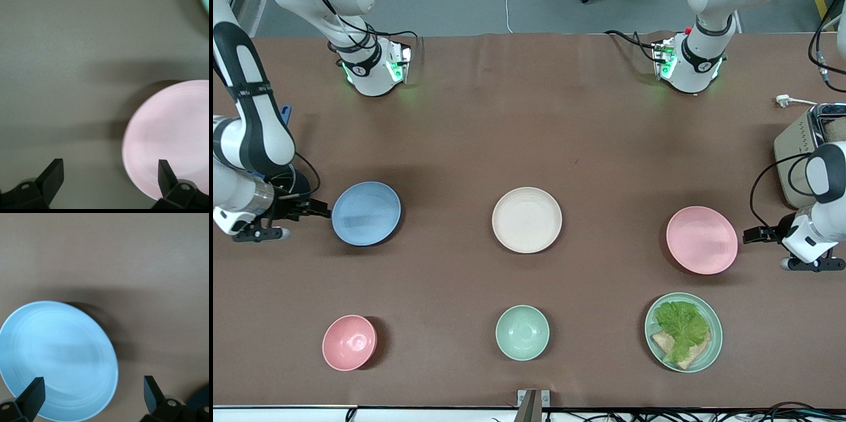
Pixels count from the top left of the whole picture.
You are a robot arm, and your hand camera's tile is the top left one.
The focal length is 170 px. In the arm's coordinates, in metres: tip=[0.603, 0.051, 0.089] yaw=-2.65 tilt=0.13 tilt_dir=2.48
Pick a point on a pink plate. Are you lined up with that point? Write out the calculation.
Pink plate: at (193, 134)
Spot straight below the gripper: (111, 134)
Error right in the picture ≈ 0.127 m
Error up in the picture ≈ -0.004 m
Picture right, in the arm's axes = (cos(yaw), sin(yaw)) = (cos(-2.65), sin(-2.65)) = (-0.882, -0.472)
Picture up, in the arm's axes = (-sin(yaw), cos(yaw)) = (0.472, -0.882)
Move = error right * picture right + error up * picture up = 0.127 * (-0.882, -0.472) + (-0.004) * (0.472, -0.882) = (-0.114, -0.056) m
Target = tip + move = (0.603, 0.051) + (-0.114, -0.056) = (0.489, -0.005) m
Length of the move = sqrt((-0.114)^2 + (-0.056)^2) = 0.127 m
Lined up (within 0.02 m)? 0.127 >= 0.02, so no
